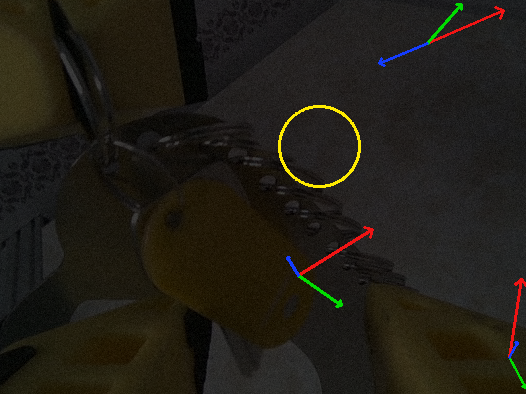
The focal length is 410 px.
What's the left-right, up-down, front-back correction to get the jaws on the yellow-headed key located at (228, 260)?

Left 0.012 meters, then up 0.018 meters, then back 0.006 meters.

